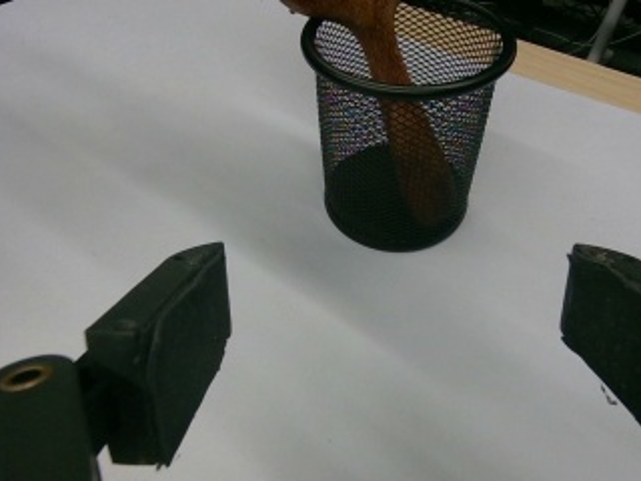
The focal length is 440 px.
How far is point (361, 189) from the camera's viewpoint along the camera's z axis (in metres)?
0.208

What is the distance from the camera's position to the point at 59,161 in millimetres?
294

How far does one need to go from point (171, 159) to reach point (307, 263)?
0.125 m

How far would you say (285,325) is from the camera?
0.209m

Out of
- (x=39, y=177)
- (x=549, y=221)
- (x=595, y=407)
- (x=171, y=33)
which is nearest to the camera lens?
(x=595, y=407)

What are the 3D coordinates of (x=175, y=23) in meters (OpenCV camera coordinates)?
(-0.132, -0.199, 0.408)

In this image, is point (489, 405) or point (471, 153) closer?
point (489, 405)

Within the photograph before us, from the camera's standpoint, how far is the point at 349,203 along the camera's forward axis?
22.2 centimetres

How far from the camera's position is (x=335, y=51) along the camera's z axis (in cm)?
20.3

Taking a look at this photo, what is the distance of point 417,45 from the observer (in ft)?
0.712

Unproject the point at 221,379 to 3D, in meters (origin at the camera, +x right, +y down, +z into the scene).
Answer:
(-0.043, 0.061, 0.195)

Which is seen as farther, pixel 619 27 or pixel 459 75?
pixel 619 27

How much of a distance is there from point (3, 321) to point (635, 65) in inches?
73.68

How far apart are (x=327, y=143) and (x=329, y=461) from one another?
0.137m

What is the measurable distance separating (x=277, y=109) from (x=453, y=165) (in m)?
0.162

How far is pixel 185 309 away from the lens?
0.075 m

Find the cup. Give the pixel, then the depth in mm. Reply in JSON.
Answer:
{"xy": [405, 151], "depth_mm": 182}

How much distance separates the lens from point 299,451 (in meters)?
0.174
